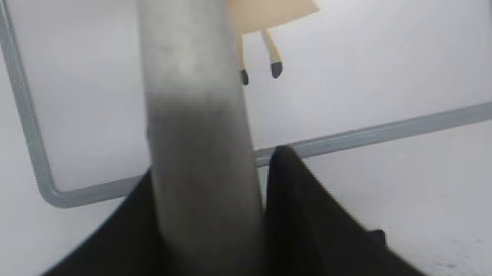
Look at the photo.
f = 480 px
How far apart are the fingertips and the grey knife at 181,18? Roughly 2.1 in.
